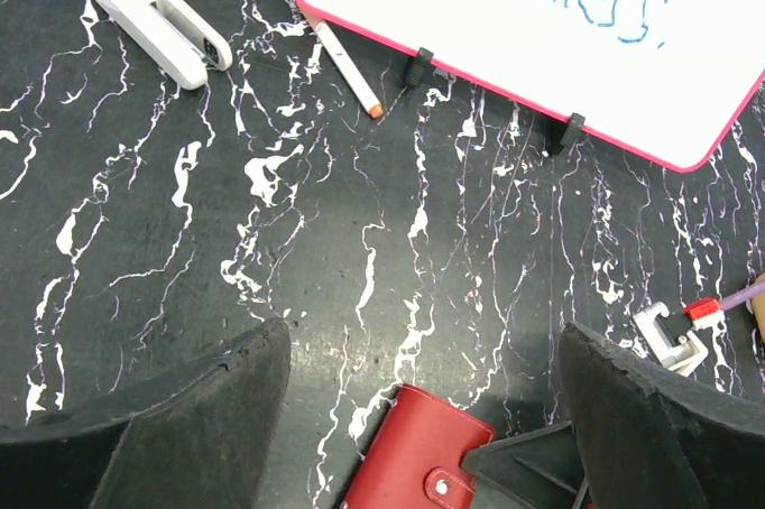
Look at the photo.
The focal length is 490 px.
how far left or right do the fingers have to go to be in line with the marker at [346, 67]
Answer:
2.7 inches to the left.
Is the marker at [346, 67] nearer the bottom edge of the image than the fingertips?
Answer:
No.
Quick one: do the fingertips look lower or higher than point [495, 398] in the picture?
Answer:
Higher.
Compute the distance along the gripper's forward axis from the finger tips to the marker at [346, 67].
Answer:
12.2 inches.
